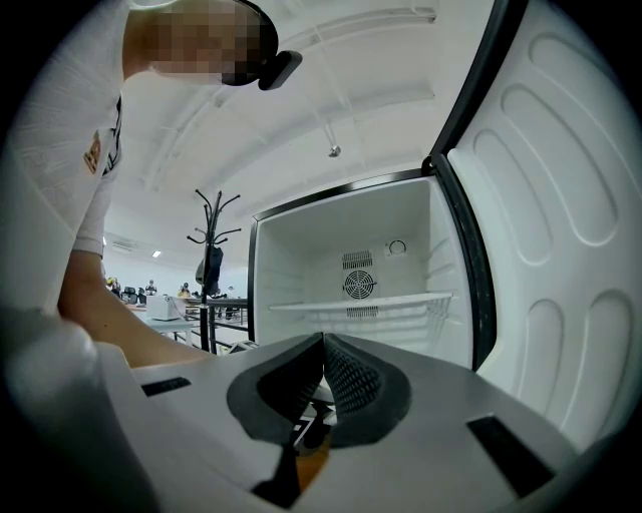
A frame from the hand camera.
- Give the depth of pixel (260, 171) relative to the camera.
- 302 centimetres
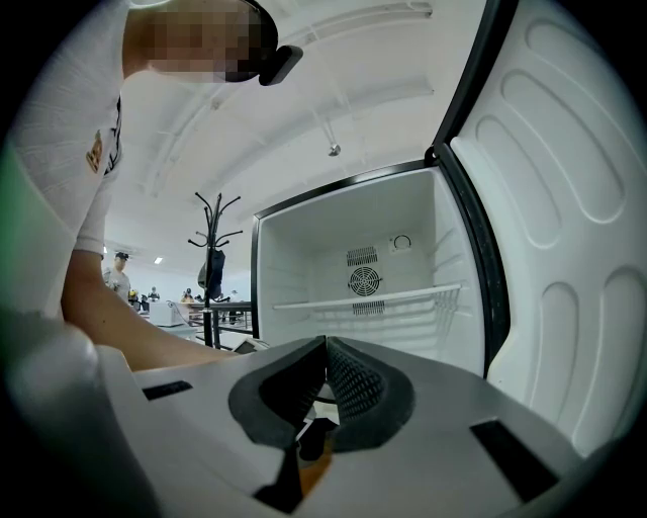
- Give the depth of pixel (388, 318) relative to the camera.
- 40 centimetres
